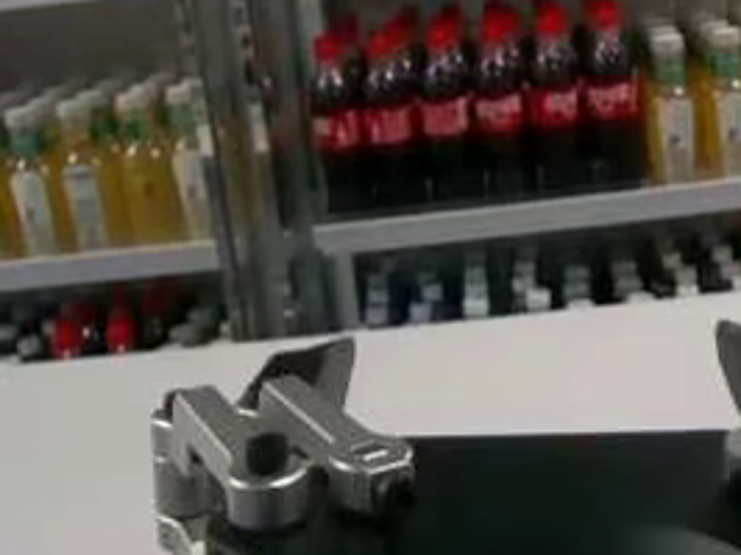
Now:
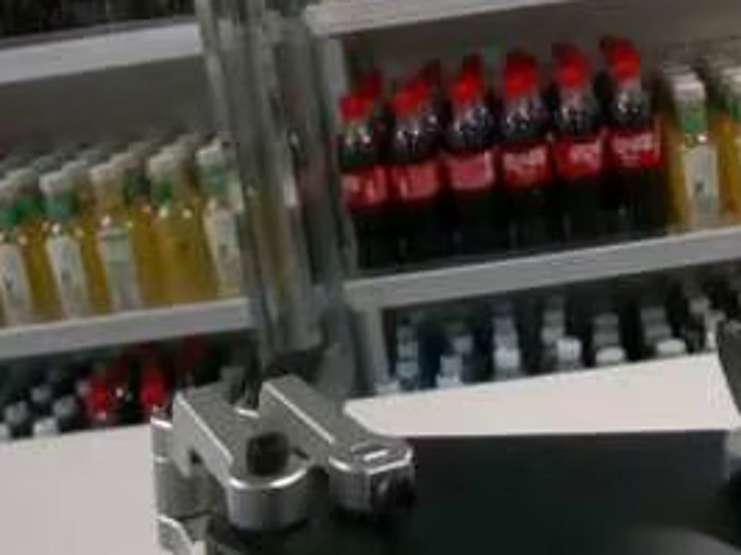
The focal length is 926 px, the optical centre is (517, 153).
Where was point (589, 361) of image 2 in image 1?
[558, 311]
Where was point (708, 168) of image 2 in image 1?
[684, 122]
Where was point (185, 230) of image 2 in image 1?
[152, 169]
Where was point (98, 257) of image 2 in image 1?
[64, 195]
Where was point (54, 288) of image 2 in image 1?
[18, 225]
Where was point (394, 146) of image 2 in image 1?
[366, 90]
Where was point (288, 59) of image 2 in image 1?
out of view
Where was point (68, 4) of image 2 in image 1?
out of view
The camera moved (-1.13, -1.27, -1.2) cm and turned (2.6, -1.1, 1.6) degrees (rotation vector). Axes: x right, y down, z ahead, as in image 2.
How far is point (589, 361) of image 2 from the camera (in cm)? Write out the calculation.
Match in image 1: (558, 311)
Lens distortion: small
Without the rotation = (558, 311) rotated by (-2.6, 1.1, -1.6) degrees = (581, 353)
Shift in x = 581 − 589 = -8 px, too small to triangulate
Depth ≈ 128.6 cm
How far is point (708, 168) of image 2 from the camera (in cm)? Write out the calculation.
Match in image 1: (684, 122)
Lens distortion: small
Without the rotation = (684, 122) rotated by (-2.6, 1.1, -1.6) degrees = (702, 159)
Shift in y = 159 − 168 = -9 px, too small to triangulate
Depth ≈ 118.7 cm
